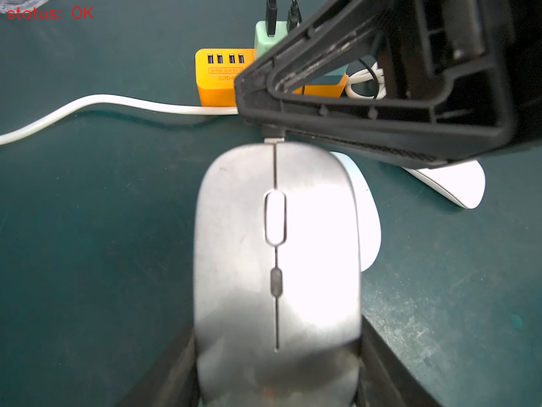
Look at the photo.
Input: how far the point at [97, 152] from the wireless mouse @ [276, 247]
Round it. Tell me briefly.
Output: Around 22 cm, point to point.
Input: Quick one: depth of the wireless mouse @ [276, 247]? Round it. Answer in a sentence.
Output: It's roughly 8 cm from the lens.
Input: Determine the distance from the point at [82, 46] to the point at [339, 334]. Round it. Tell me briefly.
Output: Somewhere around 35 cm.
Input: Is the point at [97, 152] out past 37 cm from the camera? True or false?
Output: false
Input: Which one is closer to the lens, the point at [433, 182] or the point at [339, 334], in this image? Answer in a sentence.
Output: The point at [339, 334] is nearer.
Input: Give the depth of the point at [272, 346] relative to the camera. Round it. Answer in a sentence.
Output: It's roughly 8 cm from the lens.
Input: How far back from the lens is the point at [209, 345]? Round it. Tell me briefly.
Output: About 8 cm from the camera.
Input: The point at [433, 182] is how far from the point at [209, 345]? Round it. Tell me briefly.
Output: Approximately 25 cm.
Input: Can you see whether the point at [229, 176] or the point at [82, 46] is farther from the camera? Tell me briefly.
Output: Probably the point at [82, 46].
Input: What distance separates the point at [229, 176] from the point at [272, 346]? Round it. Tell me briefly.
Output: About 6 cm.
